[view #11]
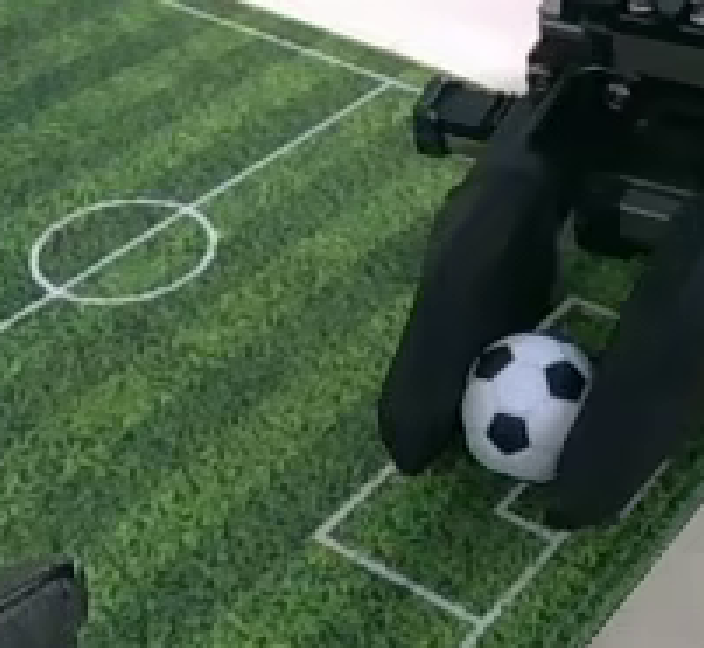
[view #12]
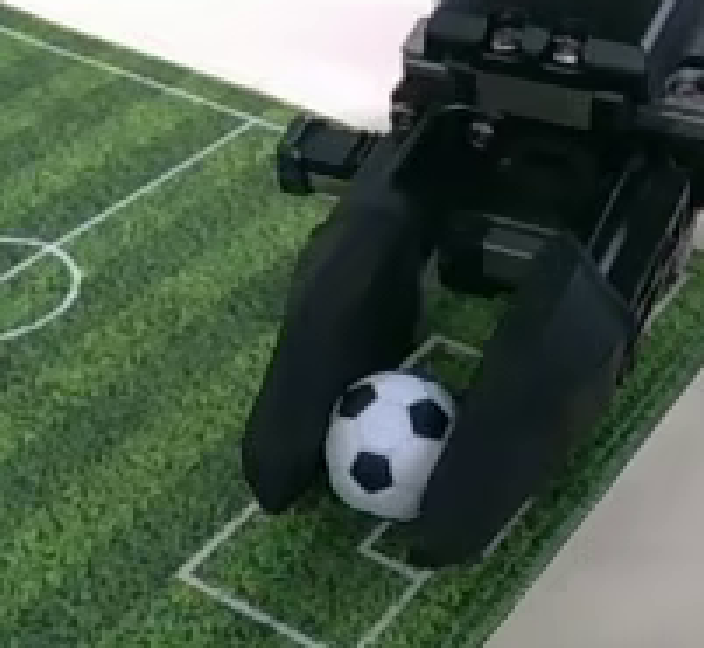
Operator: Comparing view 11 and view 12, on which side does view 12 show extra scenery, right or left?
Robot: right
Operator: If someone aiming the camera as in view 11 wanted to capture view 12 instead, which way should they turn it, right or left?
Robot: right
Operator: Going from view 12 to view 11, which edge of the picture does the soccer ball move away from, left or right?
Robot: left
